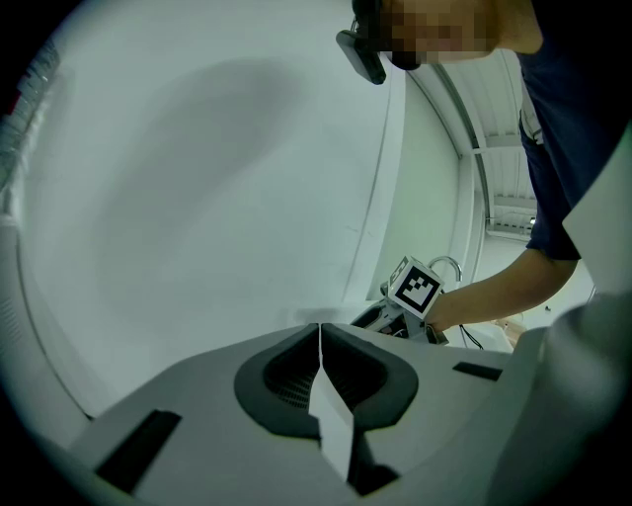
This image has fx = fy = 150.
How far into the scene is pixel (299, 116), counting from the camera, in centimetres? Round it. Approximately 25 cm.
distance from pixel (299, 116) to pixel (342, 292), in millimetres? It's about 423 mm.
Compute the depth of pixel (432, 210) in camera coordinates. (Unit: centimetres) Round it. That's 90 cm.
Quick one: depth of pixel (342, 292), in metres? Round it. It's roughly 0.38 m from the lens.
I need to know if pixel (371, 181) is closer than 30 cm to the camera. no
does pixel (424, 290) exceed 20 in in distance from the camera no
